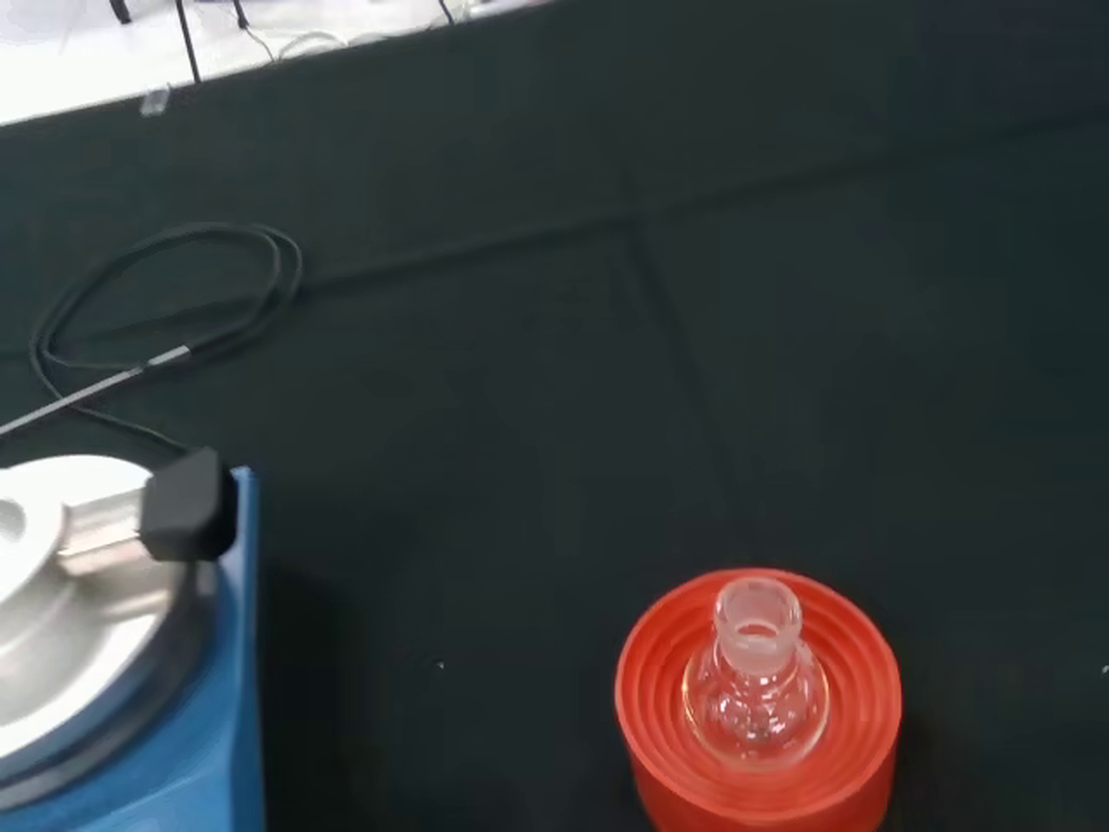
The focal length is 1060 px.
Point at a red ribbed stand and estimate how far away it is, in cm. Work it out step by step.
Pixel: (837, 789)
Opposite edges: (617, 700), (900, 700)
Span in pixels = 900 − 617 = 283 px
Real span ≈ 9.2 cm
Depth = focal length × real span / span in pixels = 1060 × 9.2 / 283 = 34.5 cm
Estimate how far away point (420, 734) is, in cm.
42.5
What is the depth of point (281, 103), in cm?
84.2
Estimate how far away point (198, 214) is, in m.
0.743
